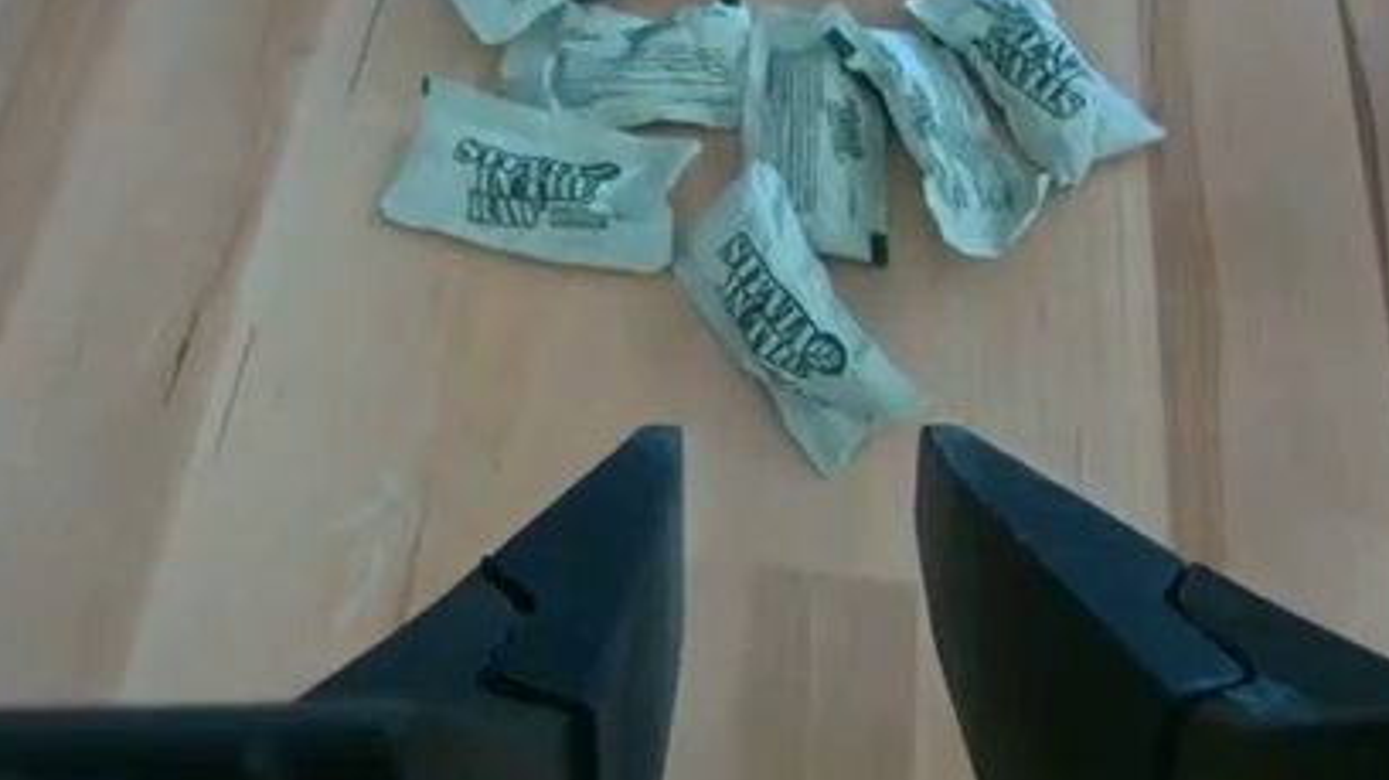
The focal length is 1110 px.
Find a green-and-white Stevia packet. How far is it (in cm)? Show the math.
Position in the image: (525, 182)
Edges: (409, 149), (673, 215)
Apparent size = √((673 − 409)² + (215 − 149)²) = 272 px
Actual size ≈ 5.5 cm
Depth = focal length × actual size ÷ apparent size = 1110 × 5.5 ÷ 272 = 22.4 cm
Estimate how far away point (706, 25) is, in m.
0.224
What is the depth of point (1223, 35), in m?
0.234
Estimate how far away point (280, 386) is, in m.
0.204
